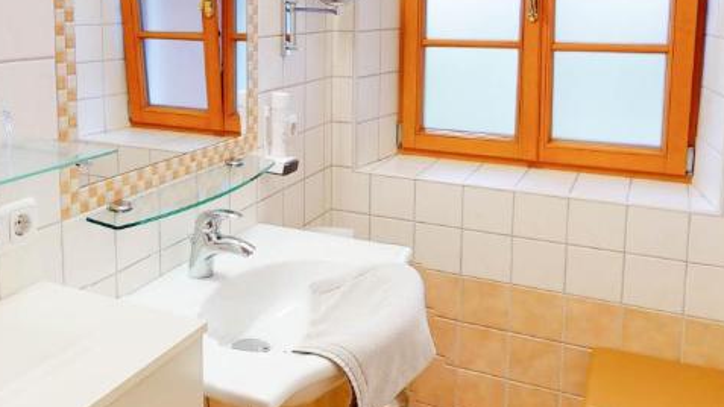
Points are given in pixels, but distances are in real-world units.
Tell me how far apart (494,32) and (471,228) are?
0.72 metres

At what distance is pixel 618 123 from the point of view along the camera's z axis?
8.31 feet

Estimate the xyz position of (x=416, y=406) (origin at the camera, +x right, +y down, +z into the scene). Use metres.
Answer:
(0.17, 0.65, 2.57)

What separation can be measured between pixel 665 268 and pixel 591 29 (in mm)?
804

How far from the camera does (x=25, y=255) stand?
131 cm

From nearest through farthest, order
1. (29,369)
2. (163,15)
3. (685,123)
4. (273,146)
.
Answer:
(29,369), (163,15), (273,146), (685,123)

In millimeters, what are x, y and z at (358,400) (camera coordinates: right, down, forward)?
(-11, 364, 1460)

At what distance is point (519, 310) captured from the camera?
2.36 m

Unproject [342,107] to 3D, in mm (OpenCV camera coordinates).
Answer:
(-69, -320, 2449)

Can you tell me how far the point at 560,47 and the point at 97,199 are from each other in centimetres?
166

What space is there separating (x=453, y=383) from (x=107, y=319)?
151 cm

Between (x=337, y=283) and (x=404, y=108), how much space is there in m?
1.11

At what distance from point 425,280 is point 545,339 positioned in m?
0.39

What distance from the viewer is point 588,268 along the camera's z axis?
227 centimetres

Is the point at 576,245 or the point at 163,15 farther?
the point at 576,245

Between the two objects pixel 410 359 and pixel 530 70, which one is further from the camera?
pixel 530 70

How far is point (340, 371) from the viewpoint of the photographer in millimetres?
1436

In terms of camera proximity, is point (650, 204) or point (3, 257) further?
point (650, 204)

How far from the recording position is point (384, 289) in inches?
68.6

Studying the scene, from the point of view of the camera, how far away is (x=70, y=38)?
4.38 feet

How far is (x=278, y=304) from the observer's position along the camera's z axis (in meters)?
1.90

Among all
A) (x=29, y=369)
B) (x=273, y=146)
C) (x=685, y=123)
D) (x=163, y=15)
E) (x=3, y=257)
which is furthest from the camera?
(x=685, y=123)

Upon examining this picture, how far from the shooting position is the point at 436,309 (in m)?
2.47
